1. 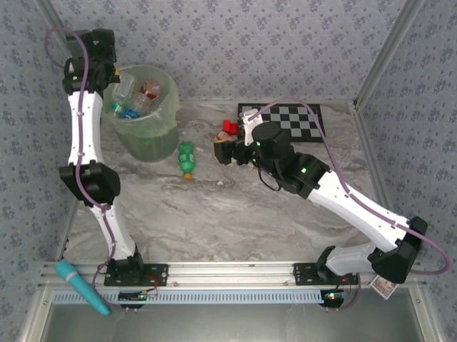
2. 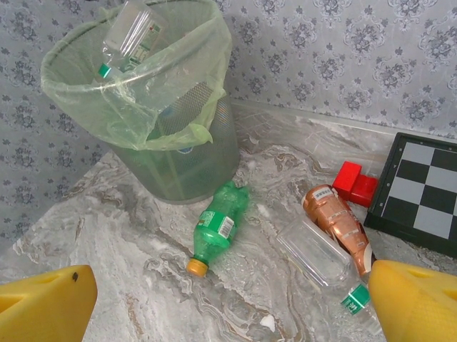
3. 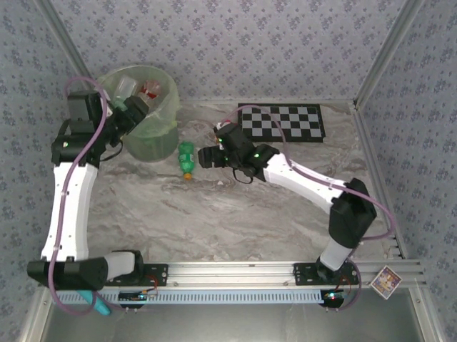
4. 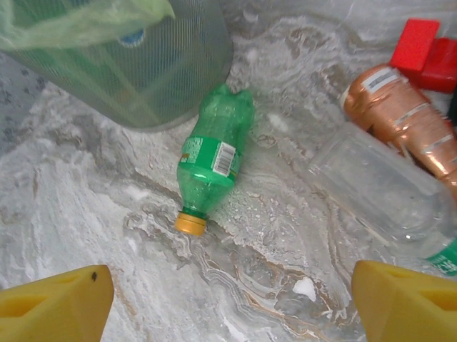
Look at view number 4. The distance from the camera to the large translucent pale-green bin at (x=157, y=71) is 275 millimeters.
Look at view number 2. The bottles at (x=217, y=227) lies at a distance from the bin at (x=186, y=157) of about 118 millimeters.
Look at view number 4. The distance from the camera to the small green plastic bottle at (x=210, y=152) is 270 millimeters.
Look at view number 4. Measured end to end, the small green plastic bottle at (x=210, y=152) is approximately 160 millimeters.
